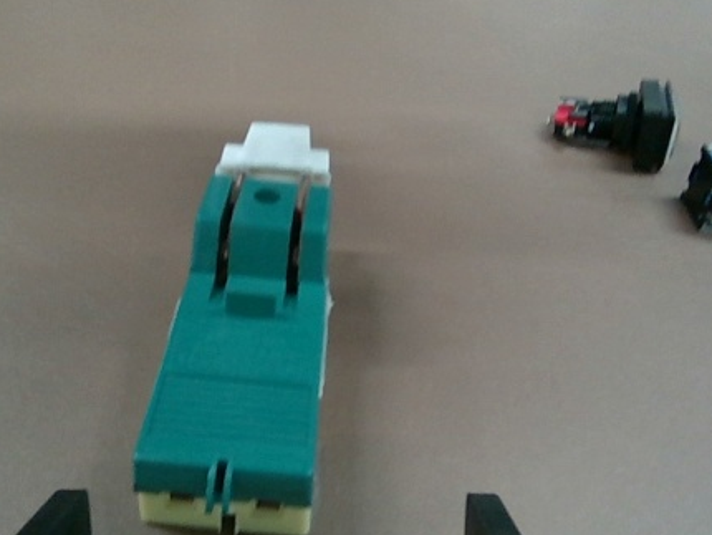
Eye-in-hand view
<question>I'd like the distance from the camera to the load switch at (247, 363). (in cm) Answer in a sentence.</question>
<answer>The load switch at (247, 363) appears at a camera distance of 17.2 cm.</answer>
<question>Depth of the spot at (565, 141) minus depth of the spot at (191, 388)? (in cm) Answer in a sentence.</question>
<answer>The offset in depth of the spot at (565, 141) relative to the spot at (191, 388) is 21.5 cm.</answer>
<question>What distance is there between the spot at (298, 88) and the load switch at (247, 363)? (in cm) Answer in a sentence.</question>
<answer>Measured in 3D, the distance from the spot at (298, 88) to the load switch at (247, 363) is 26.3 cm.</answer>
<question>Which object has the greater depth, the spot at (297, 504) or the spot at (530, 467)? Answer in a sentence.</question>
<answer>Ranking the spot at (297, 504) and the spot at (530, 467) by depth, the farther comes out as the spot at (530, 467).</answer>
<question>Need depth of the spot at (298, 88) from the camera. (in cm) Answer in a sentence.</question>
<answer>The depth of the spot at (298, 88) is 39.7 cm.</answer>
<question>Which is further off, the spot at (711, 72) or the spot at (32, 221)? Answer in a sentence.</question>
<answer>As for the spot at (711, 72) and the spot at (32, 221), the farther away is the spot at (711, 72).</answer>
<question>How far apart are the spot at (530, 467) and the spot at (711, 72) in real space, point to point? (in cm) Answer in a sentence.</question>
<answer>The spot at (711, 72) lies at a distance from the spot at (530, 467) of about 43.1 cm.</answer>
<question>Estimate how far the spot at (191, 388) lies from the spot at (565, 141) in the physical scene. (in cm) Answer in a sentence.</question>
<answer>The segment joining the spot at (565, 141) and the spot at (191, 388) has a length of 28.9 cm.</answer>
